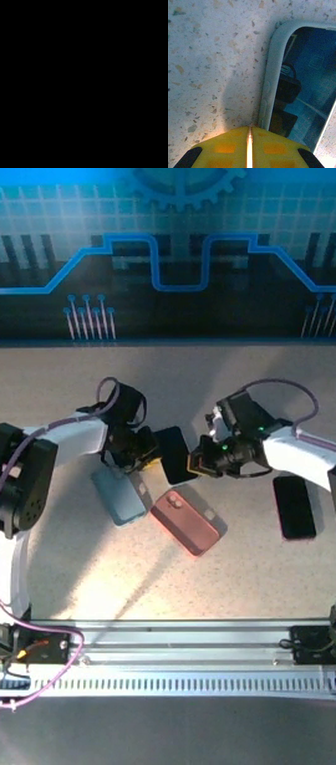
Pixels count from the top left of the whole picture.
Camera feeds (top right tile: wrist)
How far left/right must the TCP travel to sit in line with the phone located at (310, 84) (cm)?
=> 4.6 right
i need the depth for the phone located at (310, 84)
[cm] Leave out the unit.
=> 10.2
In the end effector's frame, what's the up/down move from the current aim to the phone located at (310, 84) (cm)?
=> 2.6 up
